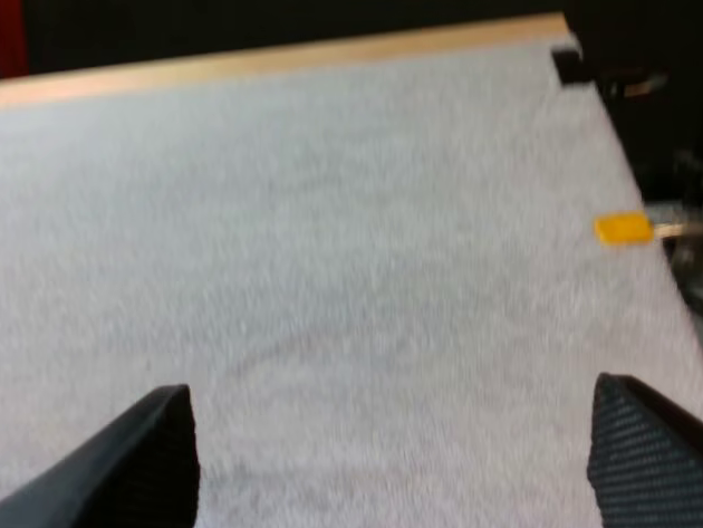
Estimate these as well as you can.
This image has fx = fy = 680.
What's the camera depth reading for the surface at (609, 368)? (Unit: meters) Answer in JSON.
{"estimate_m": 0.379}
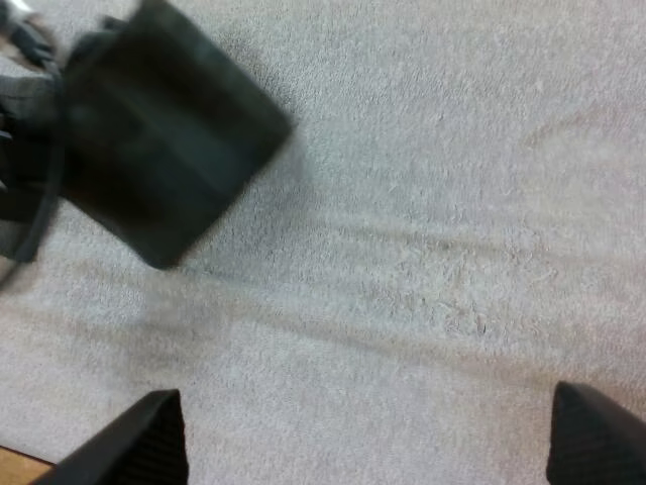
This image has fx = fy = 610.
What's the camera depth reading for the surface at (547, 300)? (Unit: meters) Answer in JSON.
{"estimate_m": 0.353}
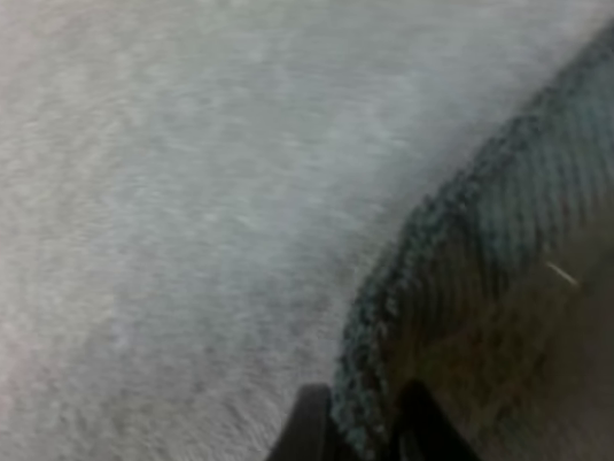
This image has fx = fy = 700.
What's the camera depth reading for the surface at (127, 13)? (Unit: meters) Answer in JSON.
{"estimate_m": 0.297}
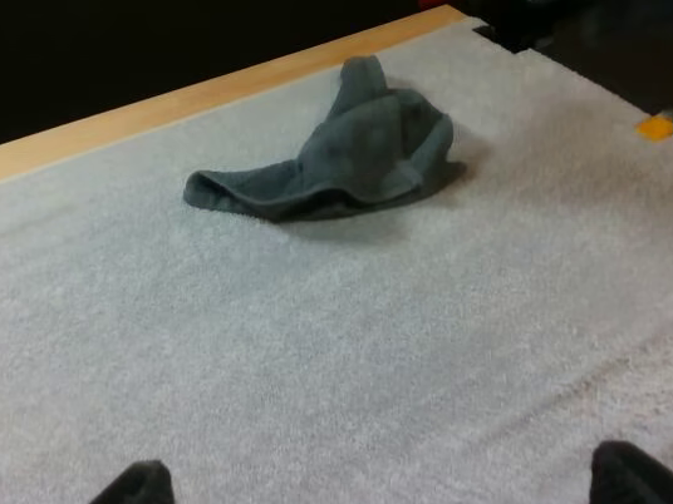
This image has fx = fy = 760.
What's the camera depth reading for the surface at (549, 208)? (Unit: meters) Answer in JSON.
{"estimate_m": 0.590}
